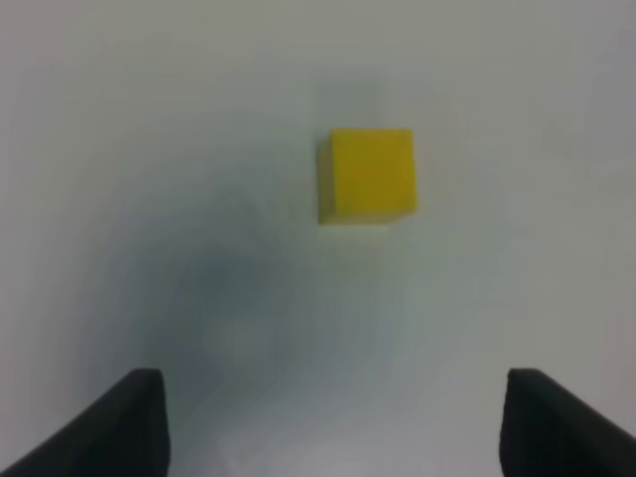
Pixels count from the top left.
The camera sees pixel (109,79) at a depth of 30 cm.
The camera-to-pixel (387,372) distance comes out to 30 cm.
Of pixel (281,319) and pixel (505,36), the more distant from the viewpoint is pixel (505,36).
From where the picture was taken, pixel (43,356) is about 27 cm away.
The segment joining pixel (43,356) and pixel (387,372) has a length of 16 cm.
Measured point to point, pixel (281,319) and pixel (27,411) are 12 cm apart.
